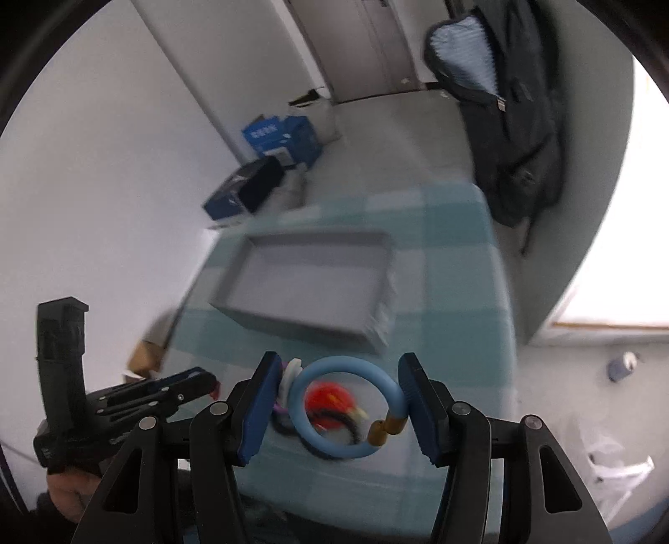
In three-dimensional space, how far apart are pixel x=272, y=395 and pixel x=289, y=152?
Around 141.4 cm, point to point.

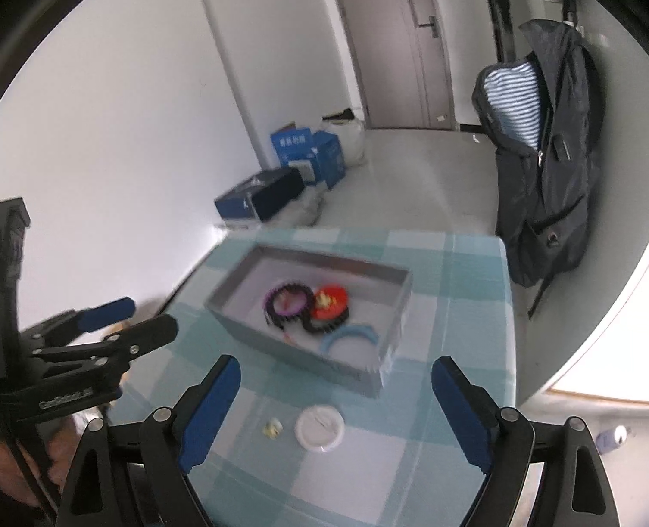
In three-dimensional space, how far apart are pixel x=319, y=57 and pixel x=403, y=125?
Around 99.6 cm, point to point.

